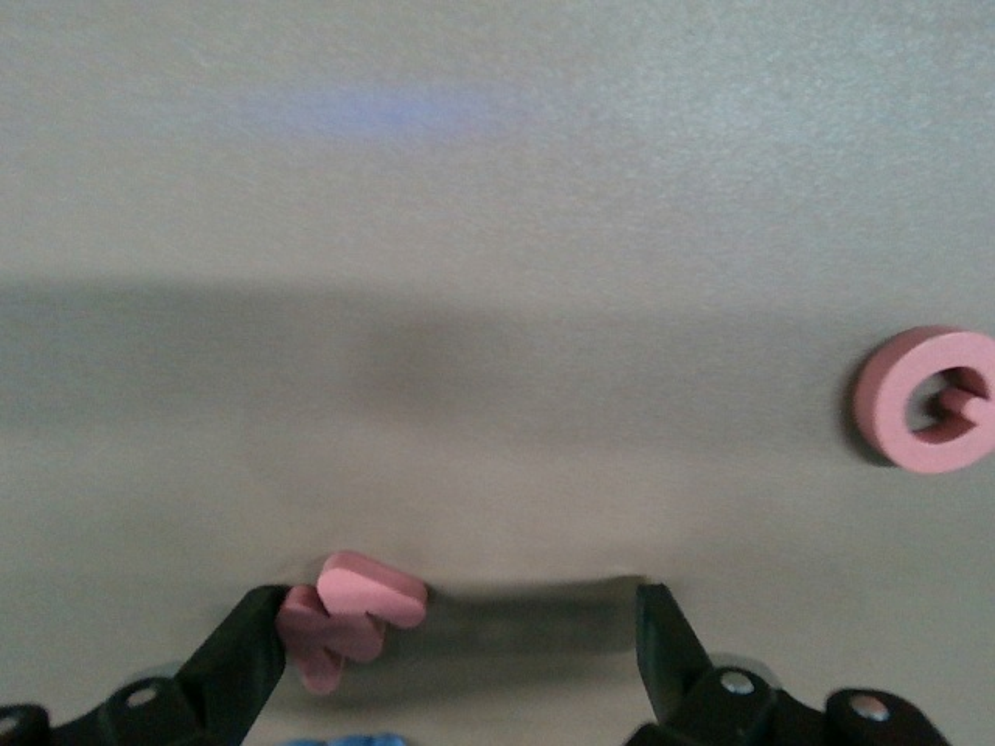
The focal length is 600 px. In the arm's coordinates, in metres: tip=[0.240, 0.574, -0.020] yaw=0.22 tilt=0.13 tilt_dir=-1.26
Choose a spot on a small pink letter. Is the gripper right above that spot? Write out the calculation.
Small pink letter: at (347, 617)
Spot straight below the gripper: (461, 594)
Error right in the picture ≈ -0.025 m
Error up in the picture ≈ 0.011 m (measured parallel to the ground, though from here the point appears below the landing spot)
Picture right, in the arm's axes = (cos(yaw), sin(yaw)) = (cos(0.22), sin(0.22)) = (0.976, 0.218)
Picture up, in the arm's axes = (-sin(yaw), cos(yaw)) = (-0.218, 0.976)
Move = error right * picture right + error up * picture up = -0.025 * (0.976, 0.218) + 0.011 * (-0.218, 0.976) = (-0.027, 0.005) m
Goal = tip + move = (0.240, 0.574) + (-0.027, 0.005) = (0.213, 0.579) m
Distance to move = sqrt((-0.027)^2 + 0.005^2) = 0.027 m
Lined up (within 0.02 m)? 0.027 >= 0.02, so no
